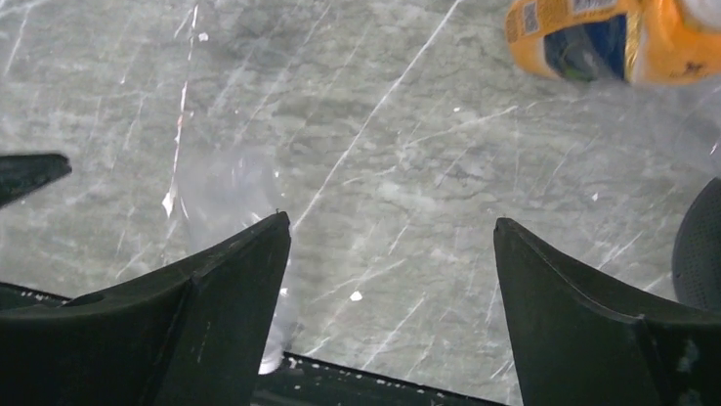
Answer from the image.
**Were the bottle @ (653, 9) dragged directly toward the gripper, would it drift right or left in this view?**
Left

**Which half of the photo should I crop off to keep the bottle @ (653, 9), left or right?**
Left

